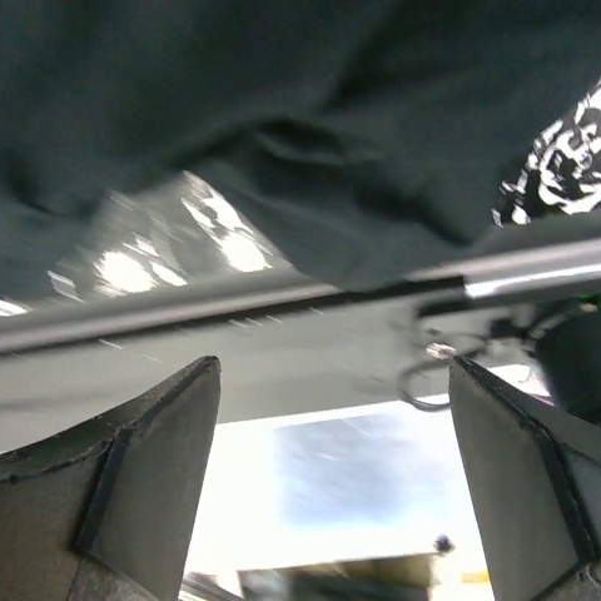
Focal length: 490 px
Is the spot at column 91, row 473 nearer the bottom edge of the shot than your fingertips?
yes
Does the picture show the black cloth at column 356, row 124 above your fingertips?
yes
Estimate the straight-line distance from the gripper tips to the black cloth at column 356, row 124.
3.2 in
